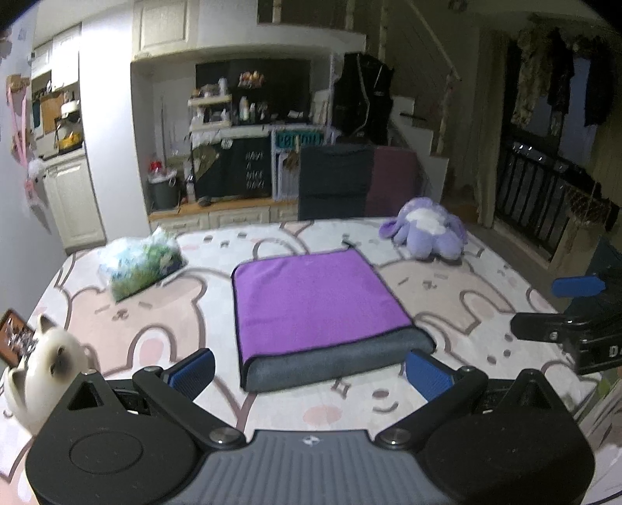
- lens-to-point at (128, 101) distance: 144.4 cm
- the green-and-white soft tissue pack at (141, 262) vs the lilac plush toy at (426, 228) nearer: the green-and-white soft tissue pack
- camera distance the point at (459, 178) minus the pink-and-white bunny-print cover at (154, 329): 241.8 cm
- distance from camera to the point at (470, 117): 242.2 cm
- the point at (490, 175) depth from viewpoint: 250.1 cm
- distance from camera to the point at (295, 225): 77.2 cm
- farther item, the point at (292, 78) vs the point at (310, 391): the point at (292, 78)
